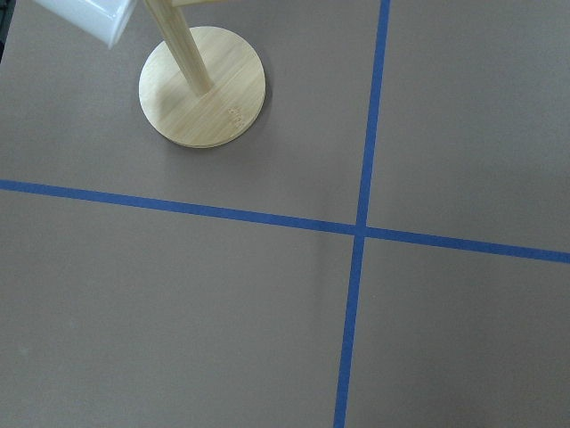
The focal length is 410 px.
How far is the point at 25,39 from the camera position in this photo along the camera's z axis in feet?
1.443

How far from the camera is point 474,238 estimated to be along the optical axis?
0.395m

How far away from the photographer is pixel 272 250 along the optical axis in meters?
0.399

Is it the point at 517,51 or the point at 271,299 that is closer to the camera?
the point at 271,299

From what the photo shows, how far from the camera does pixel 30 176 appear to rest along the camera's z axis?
16.39 inches

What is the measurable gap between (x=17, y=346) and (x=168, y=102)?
27.5 cm

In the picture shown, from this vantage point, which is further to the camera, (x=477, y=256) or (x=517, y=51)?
(x=517, y=51)

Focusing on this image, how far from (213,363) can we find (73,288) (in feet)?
0.502

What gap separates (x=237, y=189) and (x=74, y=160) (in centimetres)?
16.8

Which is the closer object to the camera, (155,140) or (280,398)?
(280,398)

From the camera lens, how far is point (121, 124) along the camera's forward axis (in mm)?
422

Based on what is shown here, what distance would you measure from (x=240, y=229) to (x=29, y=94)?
26.4 cm

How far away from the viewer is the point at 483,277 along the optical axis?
39.0cm

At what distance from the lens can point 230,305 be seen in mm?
392

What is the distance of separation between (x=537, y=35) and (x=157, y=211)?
1.400ft

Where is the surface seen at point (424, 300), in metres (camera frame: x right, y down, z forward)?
(0.130, 0.078, 0.388)

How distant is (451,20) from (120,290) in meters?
0.429

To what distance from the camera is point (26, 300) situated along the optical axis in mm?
398

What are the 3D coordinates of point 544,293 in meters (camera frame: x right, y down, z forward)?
(0.242, 0.072, 0.386)

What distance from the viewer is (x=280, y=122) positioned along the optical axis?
41.7cm

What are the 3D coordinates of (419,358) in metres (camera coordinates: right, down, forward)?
(0.123, 0.131, 0.380)
